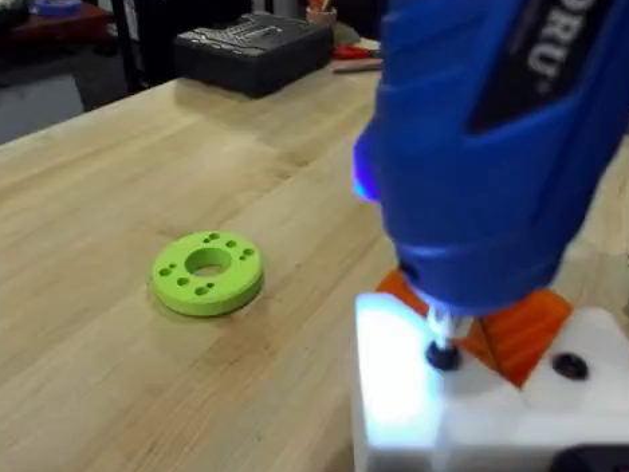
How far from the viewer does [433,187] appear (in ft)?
0.388

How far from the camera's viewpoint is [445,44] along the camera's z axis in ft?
0.349

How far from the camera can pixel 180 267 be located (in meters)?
0.401

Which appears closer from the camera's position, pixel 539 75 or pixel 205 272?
pixel 539 75

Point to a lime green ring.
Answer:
[207, 272]

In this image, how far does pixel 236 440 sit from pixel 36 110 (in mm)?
1456

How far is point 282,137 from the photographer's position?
64.1 centimetres

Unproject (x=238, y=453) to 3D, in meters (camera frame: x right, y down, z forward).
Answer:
(-0.046, 0.133, 0.299)

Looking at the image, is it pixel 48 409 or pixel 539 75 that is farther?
pixel 48 409

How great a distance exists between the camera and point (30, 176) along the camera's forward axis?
21.29 inches

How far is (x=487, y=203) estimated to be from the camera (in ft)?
0.380

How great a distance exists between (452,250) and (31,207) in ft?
1.596

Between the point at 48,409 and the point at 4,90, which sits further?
the point at 4,90

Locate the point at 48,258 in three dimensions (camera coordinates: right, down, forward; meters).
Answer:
(-0.232, 0.020, 0.438)

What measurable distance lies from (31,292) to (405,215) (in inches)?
14.74

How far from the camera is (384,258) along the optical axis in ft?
1.477

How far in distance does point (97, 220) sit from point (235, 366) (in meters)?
0.231

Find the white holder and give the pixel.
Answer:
(405, 394)

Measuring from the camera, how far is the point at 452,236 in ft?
0.411

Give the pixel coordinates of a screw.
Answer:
[441, 354]
